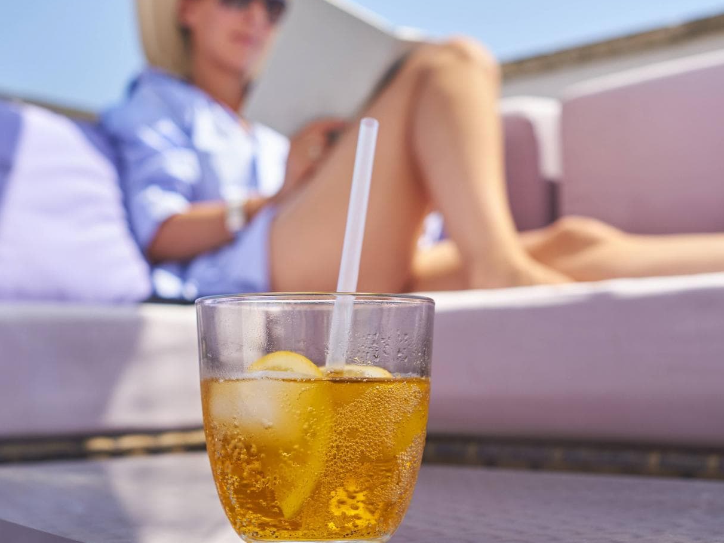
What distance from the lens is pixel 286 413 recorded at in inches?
15.9

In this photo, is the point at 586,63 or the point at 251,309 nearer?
the point at 251,309

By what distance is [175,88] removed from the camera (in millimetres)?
2101

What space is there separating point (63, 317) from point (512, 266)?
25.3 inches

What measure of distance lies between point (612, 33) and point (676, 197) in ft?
2.92

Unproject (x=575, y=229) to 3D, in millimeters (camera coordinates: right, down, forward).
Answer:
(340, -67, 1525)

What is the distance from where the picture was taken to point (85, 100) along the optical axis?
14.7 ft

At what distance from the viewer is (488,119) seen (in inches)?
61.9

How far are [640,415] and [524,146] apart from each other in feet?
3.87

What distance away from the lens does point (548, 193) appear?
6.96 feet

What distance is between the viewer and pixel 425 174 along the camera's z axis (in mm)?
1575

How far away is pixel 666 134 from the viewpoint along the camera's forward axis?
74.8 inches

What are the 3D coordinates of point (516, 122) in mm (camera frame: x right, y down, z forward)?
(348, -337, 2152)

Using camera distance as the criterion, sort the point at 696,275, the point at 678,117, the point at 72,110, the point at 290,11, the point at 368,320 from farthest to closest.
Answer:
the point at 72,110, the point at 678,117, the point at 290,11, the point at 696,275, the point at 368,320

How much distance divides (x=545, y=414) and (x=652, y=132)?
102 centimetres

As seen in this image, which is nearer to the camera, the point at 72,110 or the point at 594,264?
the point at 594,264

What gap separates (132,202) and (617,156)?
38.8 inches

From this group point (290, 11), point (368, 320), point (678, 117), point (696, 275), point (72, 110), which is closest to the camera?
point (368, 320)

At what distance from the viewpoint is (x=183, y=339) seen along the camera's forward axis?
4.09 feet

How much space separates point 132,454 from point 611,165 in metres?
1.21

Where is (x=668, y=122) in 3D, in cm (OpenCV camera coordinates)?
(60, -29, 190)

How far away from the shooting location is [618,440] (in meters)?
1.07

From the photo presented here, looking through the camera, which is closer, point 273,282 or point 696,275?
point 696,275
